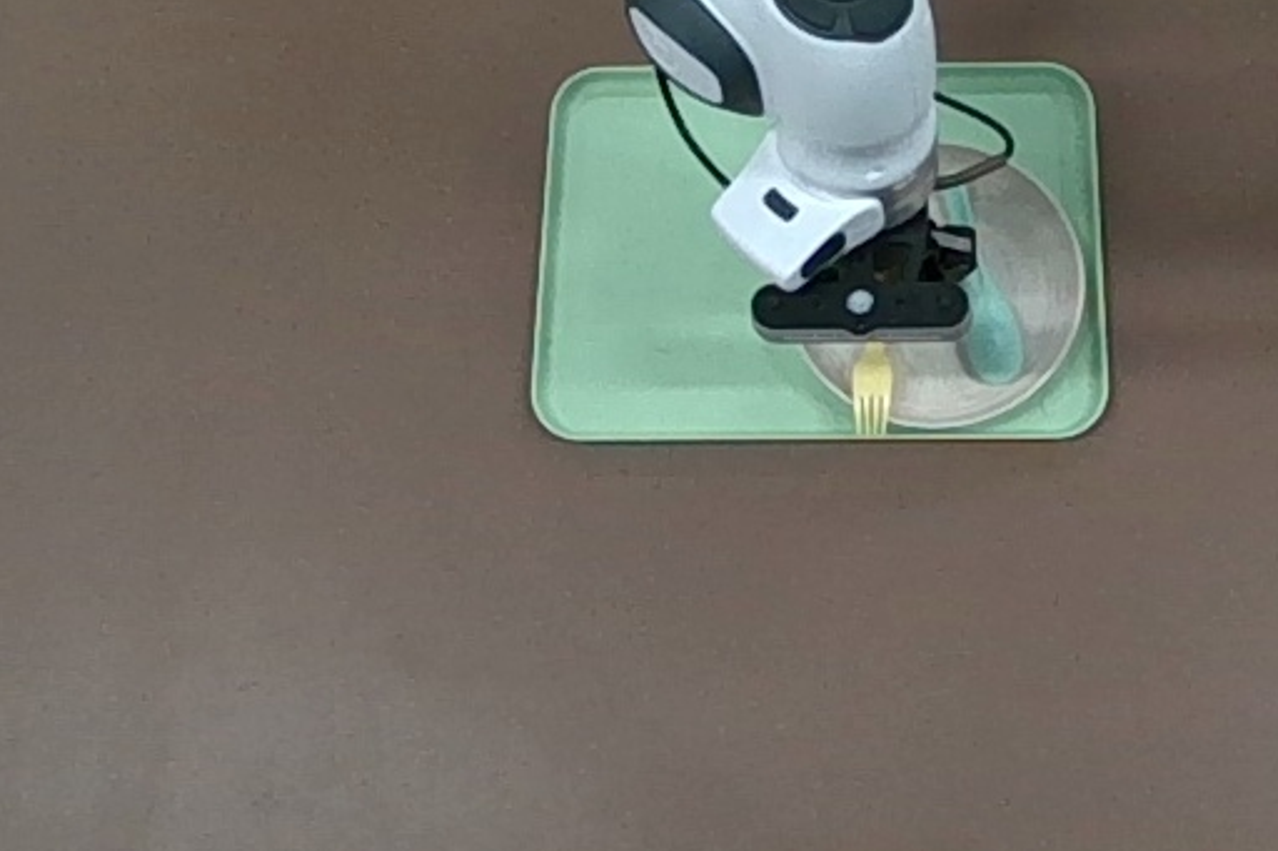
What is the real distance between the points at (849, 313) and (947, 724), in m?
0.298
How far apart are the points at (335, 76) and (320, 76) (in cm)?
1.1
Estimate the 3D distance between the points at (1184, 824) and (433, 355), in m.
0.570
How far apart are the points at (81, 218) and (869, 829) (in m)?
0.683
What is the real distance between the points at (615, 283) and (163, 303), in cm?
31.3
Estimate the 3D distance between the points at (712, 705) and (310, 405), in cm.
33.7
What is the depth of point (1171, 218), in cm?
113.6
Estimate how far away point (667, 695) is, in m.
1.031
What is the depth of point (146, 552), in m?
1.070
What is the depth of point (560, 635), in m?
1.047
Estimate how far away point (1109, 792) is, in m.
1.009
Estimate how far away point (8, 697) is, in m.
1.039
